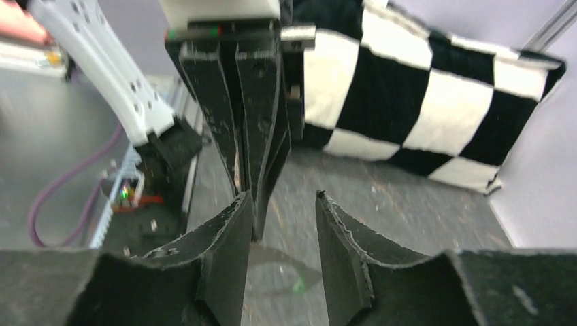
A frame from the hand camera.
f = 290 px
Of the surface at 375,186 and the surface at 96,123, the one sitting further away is the surface at 375,186.
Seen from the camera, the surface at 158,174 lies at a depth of 16.8 inches.
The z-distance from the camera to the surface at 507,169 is 28.5 inches.
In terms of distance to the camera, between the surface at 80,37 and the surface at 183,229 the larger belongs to the surface at 183,229.
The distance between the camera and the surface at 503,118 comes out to 23.9 inches.
